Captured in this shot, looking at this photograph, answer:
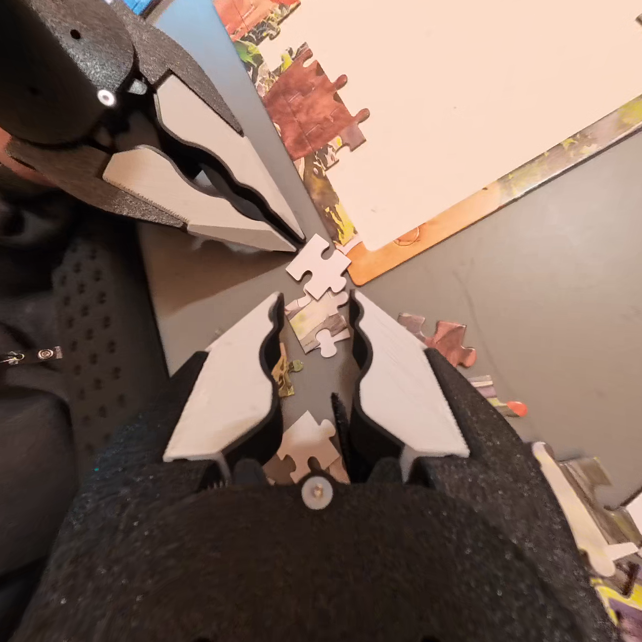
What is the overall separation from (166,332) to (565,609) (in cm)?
24.2

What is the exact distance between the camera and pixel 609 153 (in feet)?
0.413

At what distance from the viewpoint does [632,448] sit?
112 mm

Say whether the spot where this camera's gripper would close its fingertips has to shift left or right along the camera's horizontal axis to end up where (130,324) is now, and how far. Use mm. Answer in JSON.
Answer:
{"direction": "left", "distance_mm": 148}

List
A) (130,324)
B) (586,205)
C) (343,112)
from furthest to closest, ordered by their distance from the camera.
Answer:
(130,324) > (343,112) > (586,205)

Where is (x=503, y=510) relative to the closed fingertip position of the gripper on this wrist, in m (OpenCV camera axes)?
(0.036, 0.052, -0.100)

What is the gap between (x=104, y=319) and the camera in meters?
0.215

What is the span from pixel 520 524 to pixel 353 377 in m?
0.109

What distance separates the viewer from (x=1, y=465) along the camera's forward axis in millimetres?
204

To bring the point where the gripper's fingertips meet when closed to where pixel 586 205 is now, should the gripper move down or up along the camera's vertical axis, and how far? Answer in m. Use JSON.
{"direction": "up", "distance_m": 0.039}

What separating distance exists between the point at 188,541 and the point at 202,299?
7.27 inches

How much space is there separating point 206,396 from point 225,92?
260 mm

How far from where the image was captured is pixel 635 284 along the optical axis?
0.384 feet

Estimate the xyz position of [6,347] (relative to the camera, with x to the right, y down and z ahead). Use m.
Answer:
(-0.279, 0.023, 0.239)

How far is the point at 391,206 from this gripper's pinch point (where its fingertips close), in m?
0.069

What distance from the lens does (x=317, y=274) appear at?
0.567ft

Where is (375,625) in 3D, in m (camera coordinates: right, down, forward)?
(0.008, 0.042, 0.037)

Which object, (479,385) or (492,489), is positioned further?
(479,385)

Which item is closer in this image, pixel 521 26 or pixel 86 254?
pixel 521 26

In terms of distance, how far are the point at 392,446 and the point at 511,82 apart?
195 millimetres

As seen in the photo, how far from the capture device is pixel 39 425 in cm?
23.0

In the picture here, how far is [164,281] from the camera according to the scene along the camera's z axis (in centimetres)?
22.5

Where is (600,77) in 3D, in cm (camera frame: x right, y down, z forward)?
(13.4, -11.7, 13.0)

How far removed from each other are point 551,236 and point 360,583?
0.524ft

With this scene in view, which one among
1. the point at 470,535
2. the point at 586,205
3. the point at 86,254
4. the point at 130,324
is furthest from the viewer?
the point at 86,254

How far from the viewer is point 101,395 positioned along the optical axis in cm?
20.6

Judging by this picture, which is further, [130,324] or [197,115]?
[130,324]
